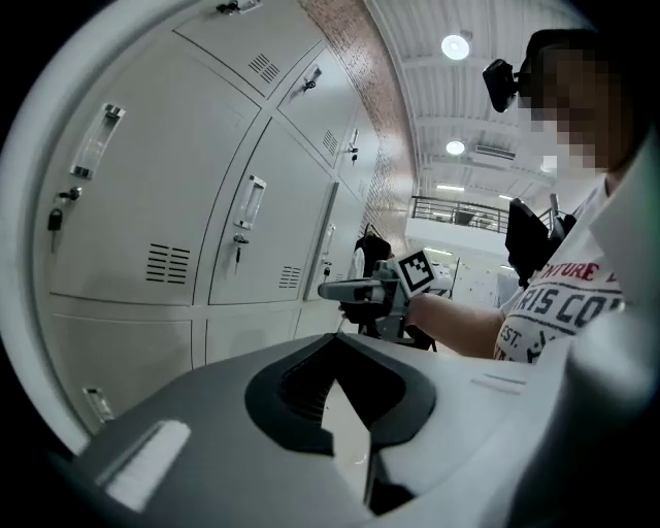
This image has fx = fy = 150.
how far the surface at (314,234) from the surface at (391,127)
A: 4.950 m
B: 3.084 m
=> B: 3.084 m
how far the surface at (329,304) from the surface at (244,190)
A: 0.960 m
B: 0.509 m
C: 0.270 m
=> B: 0.509 m
how far the surface at (262,156) from the surface at (236,264)
A: 0.225 m
B: 0.143 m
=> A: 0.225 m
Need the farther of the surface at (391,127) and the surface at (244,190) from the camera.
A: the surface at (391,127)
B: the surface at (244,190)
=> A: the surface at (391,127)
Is the surface at (218,144) more in the foreground than the surface at (329,304)?
A: Yes
B: No
=> A: Yes
Say the depth of the surface at (236,264).
A: 0.039 m
B: 0.144 m
C: 0.075 m
D: 0.278 m
=> D: 0.278 m
